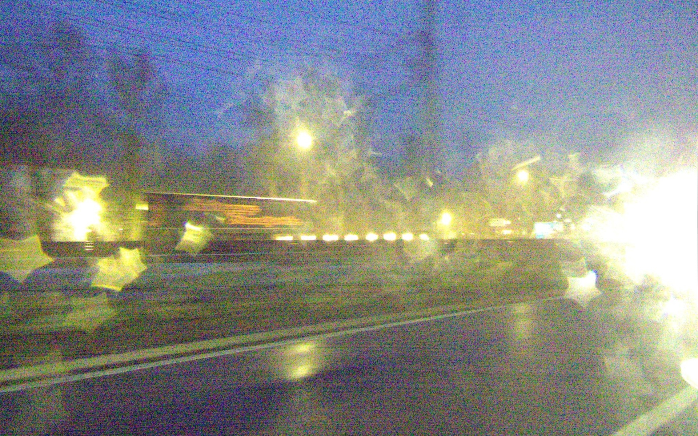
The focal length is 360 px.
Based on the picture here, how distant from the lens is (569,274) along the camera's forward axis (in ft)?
33.0

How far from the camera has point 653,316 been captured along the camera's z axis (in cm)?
606

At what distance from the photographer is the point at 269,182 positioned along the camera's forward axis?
40.2 m

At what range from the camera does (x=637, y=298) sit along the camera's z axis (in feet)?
24.7

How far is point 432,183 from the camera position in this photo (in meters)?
12.3

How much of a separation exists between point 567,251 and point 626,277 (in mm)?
5166

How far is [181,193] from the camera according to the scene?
26.6 metres

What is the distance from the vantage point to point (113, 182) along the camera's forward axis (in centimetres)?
3140

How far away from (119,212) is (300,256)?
30852 millimetres

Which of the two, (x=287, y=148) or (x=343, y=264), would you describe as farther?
(x=287, y=148)

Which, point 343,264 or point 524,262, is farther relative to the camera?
point 524,262

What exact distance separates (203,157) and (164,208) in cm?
2057

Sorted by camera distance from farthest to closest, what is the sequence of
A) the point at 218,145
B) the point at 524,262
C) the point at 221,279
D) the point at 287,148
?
the point at 218,145 > the point at 287,148 > the point at 524,262 > the point at 221,279

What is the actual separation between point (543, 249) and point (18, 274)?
1710 cm

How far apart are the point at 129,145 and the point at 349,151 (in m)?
23.6

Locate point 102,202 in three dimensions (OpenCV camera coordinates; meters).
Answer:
(-21.74, -1.49, 31.27)

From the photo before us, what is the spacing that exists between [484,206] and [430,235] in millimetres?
34223

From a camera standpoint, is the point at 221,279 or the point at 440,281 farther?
the point at 440,281

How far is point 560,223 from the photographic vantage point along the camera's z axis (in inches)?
1442

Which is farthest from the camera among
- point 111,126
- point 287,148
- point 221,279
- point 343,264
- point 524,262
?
point 287,148

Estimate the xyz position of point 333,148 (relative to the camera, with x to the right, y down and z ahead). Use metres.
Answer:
(-2.30, -8.52, 44.15)

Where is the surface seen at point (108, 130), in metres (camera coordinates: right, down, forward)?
(-21.39, -7.67, 31.54)

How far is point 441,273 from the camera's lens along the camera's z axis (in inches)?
351
